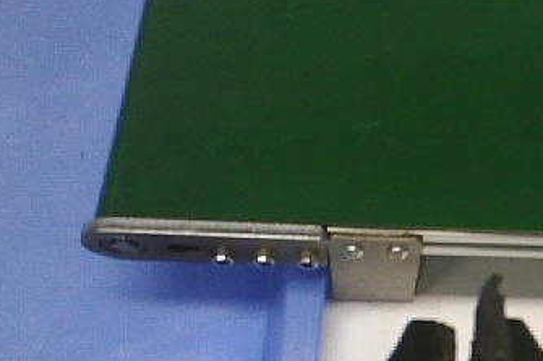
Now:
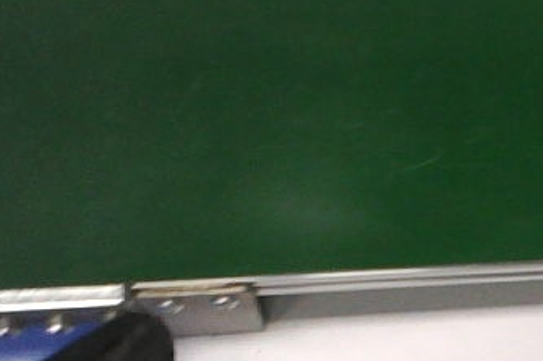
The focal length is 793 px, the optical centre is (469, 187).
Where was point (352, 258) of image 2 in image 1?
[508, 220]
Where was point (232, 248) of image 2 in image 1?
[410, 204]
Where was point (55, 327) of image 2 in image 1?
[262, 258]
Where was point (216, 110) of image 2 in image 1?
[399, 95]
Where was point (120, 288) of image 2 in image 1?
[319, 229]
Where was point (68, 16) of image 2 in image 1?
[286, 17]
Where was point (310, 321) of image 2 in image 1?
[451, 298]
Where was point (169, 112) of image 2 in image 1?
[362, 94]
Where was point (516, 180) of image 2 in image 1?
out of view
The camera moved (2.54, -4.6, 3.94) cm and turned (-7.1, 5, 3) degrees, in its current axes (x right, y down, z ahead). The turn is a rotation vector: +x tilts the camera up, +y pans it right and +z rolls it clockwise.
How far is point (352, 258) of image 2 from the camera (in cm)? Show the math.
Same point in image 1: (508, 220)
Lens distortion: small
With the camera's turn undone = (508, 220) rotated by (7.1, -5, -3) degrees = (438, 121)
Disparity in y = 121 - 258 = -137 px
Pixels from centre = 121 - 187 = -66 px
Depth = (focal length · move down - pixels from centre · move ahead) / disparity = (793 · (-4.6) - (-66) · 3.94) / (-137) = (-3647.8 - (-260.04)) / (-137) = -3387.76 / (-137) = 24.7 cm
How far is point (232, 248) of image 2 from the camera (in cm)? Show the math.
Same point in image 1: (410, 204)
Lens distortion: small
With the camera's turn undone = (410, 204) rotated by (7.1, -5, -3) degrees = (338, 110)
Disparity in y = 110 - 248 = -138 px
Pixels from centre = 110 - 187 = -77 px
Depth = (focal length · move down - pixels from centre · move ahead) / disparity = (793 · (-4.6) - (-77) · 3.94) / (-138) = (-3647.8 - (-303.38)) / (-138) = -3344.42 / (-138) = 24.2 cm
